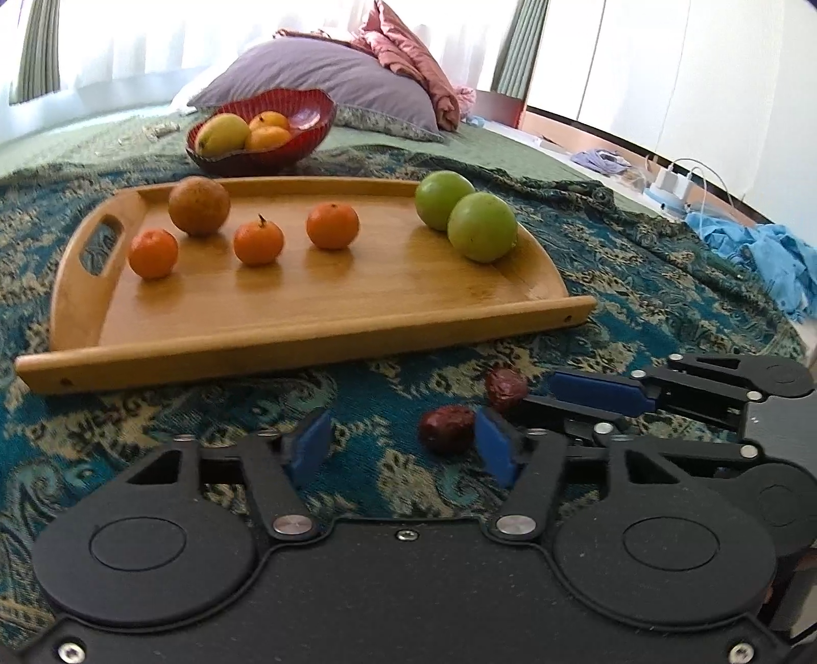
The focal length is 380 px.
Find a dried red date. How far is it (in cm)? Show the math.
Position in the image: (443, 429)
Edge pixels: (446, 405), (446, 454)
Apparent size = 454 − 405 = 49 px
Actual size ≈ 2.2 cm
Distance from the camera = focal length × actual size / apparent size = 380 × 2.2 / 49 = 17.1 cm
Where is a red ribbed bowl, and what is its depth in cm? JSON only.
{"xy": [310, 109], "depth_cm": 49.3}
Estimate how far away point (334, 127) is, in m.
0.807
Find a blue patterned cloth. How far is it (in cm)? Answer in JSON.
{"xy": [665, 293], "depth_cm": 37.6}
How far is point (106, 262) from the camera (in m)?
0.207
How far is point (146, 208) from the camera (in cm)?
29.2
